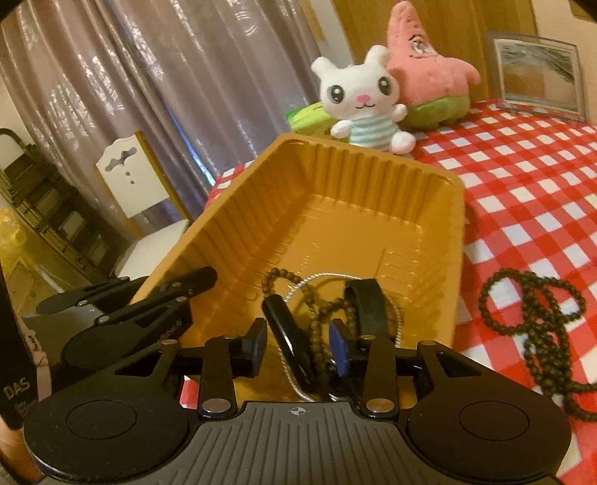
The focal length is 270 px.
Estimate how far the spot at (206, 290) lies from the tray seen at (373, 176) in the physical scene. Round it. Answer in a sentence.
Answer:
I get 21 cm.
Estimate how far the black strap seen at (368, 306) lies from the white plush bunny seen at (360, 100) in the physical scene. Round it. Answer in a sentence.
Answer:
I get 30 cm.
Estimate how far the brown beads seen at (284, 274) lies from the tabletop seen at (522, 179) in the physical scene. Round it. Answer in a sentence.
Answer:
I get 33 cm.
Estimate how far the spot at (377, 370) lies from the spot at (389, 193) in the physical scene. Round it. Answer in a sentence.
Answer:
I get 25 cm.
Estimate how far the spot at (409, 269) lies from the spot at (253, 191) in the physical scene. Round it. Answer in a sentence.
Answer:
I get 17 cm.
